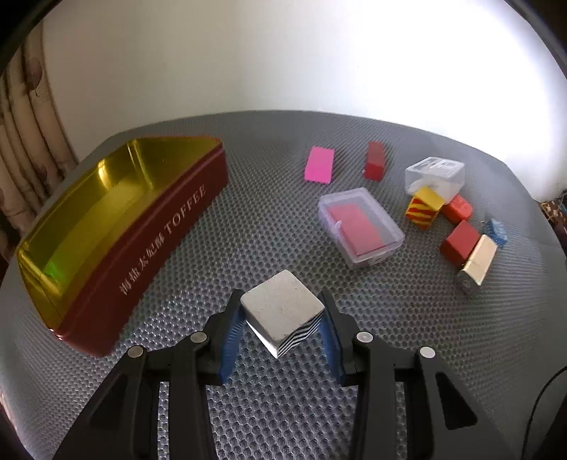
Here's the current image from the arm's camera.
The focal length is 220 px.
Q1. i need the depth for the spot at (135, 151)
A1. 25 cm

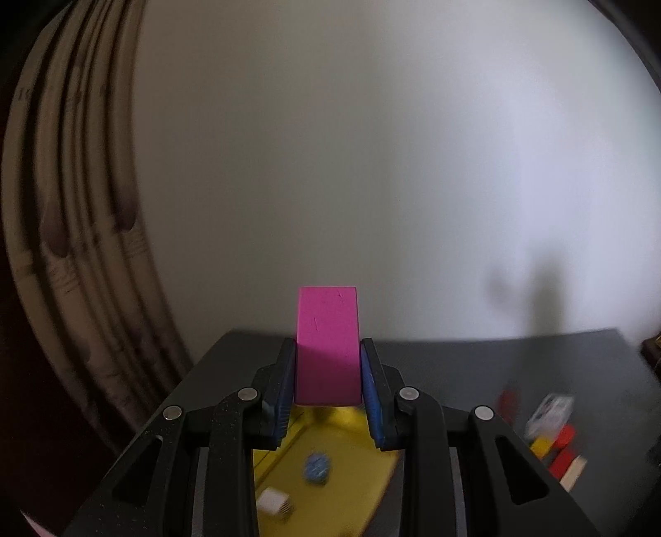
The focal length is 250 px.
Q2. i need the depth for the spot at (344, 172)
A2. 48 cm

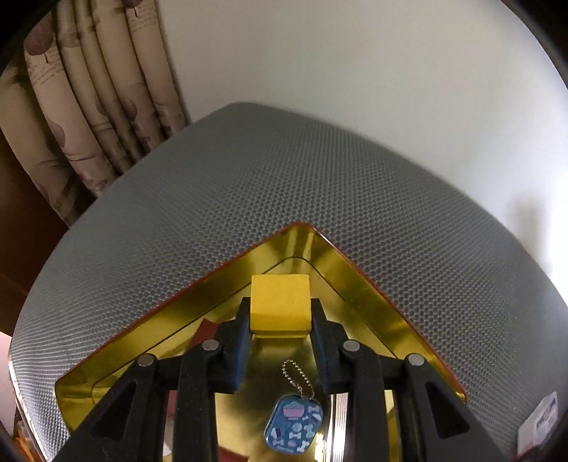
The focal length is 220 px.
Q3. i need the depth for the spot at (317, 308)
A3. 11 cm

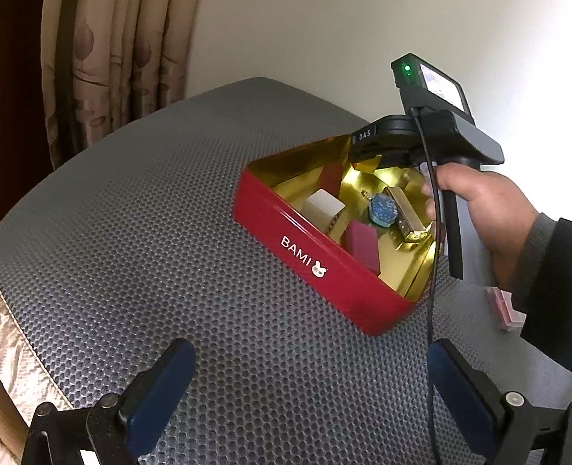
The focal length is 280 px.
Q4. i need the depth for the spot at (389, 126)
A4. 20 cm

